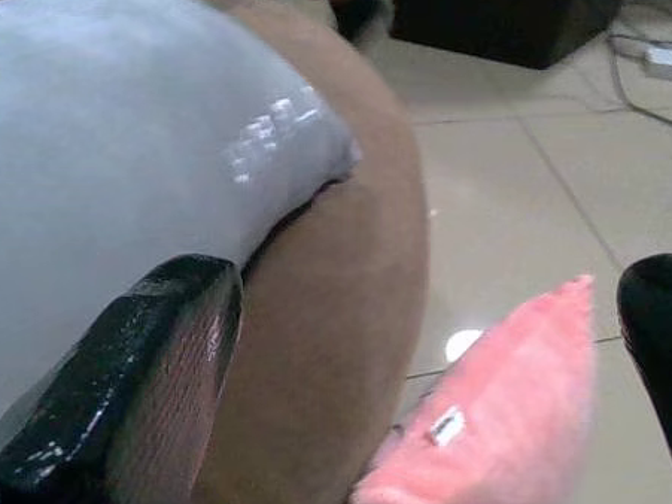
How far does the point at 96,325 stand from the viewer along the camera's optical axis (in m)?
0.08

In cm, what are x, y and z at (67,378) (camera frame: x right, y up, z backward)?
(-2.8, -1.3, -6.8)

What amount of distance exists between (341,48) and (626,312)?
65.8 cm

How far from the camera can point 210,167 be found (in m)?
0.31

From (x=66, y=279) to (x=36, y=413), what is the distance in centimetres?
17.1

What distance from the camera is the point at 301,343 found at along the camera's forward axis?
41.6cm

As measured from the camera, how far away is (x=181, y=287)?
87 millimetres

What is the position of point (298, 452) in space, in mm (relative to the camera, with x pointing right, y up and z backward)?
(-23, -124, -386)

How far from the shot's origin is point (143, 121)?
281 mm

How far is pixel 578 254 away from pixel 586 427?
0.59 meters

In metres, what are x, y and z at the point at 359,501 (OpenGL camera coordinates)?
(0.016, -0.159, -0.394)

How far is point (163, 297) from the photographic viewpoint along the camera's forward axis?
0.08 m

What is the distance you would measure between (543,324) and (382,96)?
30.4 centimetres

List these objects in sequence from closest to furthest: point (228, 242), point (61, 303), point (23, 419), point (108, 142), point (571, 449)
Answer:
point (23, 419) < point (61, 303) < point (108, 142) < point (228, 242) < point (571, 449)

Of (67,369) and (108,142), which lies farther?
(108,142)

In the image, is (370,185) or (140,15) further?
(370,185)

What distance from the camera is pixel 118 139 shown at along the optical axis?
26.5cm

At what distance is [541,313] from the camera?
19.92 inches

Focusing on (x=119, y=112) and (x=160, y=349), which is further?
(x=119, y=112)

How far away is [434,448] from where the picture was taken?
1.378 feet

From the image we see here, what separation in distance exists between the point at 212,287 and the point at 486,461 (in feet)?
1.24

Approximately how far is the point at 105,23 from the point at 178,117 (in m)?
0.07

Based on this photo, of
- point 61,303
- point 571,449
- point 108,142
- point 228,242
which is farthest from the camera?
point 571,449
